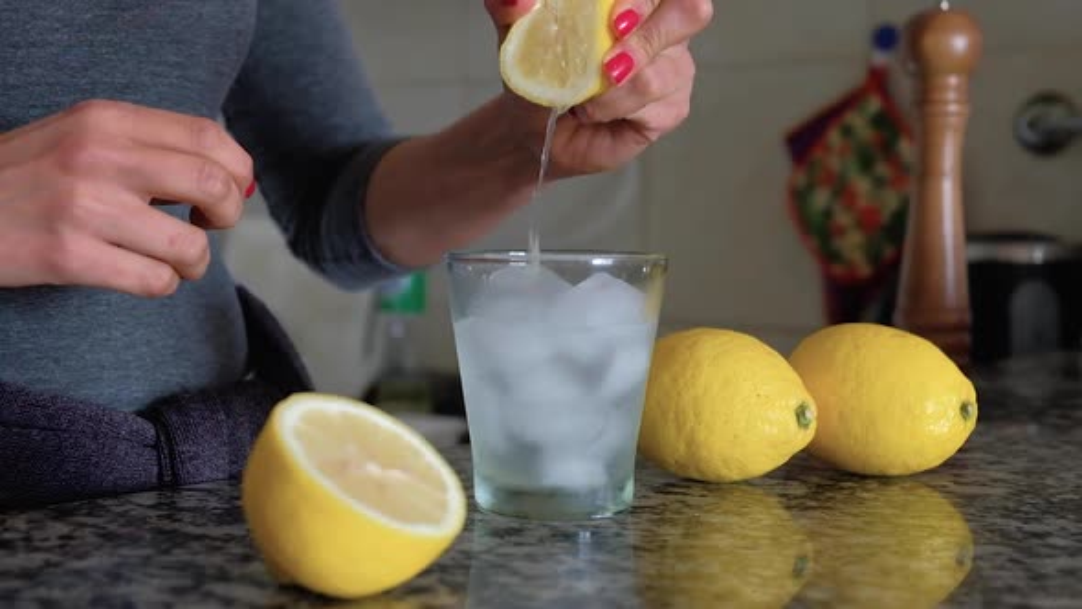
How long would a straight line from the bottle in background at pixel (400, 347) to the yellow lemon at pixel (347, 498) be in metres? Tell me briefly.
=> They're about 1.384 m apart.
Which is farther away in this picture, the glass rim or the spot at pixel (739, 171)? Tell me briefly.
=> the spot at pixel (739, 171)
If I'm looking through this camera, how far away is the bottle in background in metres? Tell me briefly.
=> I'd say 2.023 m.
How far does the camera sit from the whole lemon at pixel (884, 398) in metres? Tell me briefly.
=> Estimated at 0.812 m.
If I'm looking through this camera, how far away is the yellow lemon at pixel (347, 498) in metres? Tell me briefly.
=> Approximately 0.642 m.
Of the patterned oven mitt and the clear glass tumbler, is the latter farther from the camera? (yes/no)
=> No.
